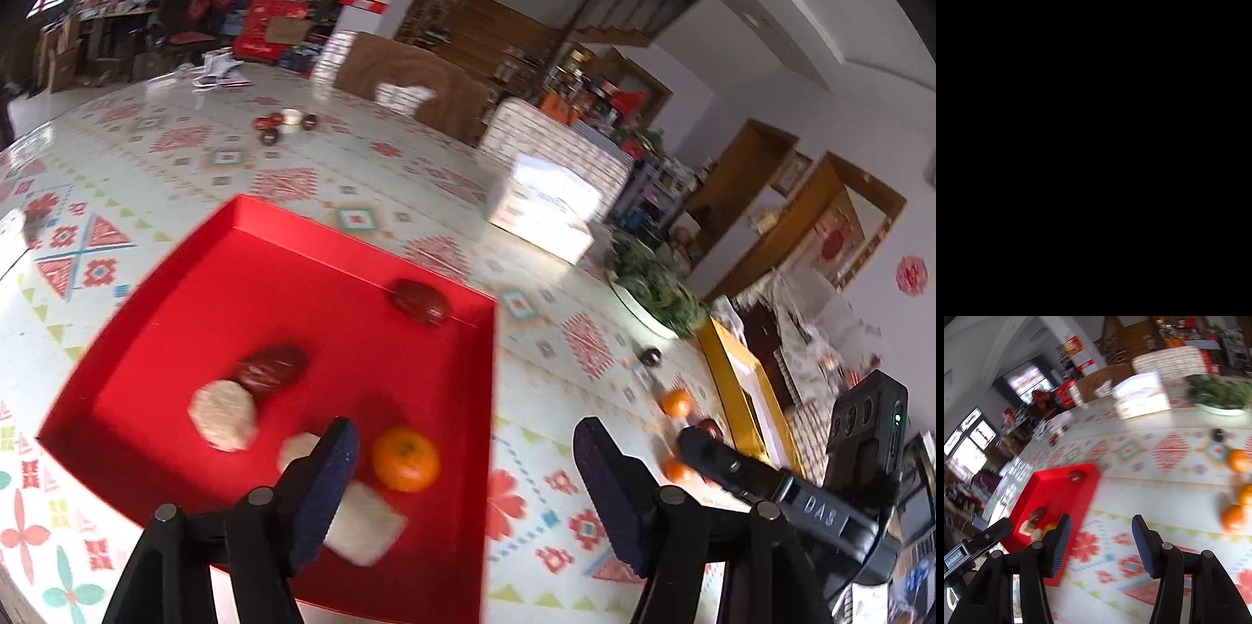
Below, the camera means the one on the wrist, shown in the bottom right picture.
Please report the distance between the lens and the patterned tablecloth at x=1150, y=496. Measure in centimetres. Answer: 20.9 centimetres
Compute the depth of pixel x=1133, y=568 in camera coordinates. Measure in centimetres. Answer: 14.9 centimetres
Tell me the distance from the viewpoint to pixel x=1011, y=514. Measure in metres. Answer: 0.336 metres
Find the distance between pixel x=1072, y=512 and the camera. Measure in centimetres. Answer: 22.9 centimetres
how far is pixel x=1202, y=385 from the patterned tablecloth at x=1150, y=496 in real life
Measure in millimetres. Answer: 311 millimetres
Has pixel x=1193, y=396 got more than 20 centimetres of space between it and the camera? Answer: yes
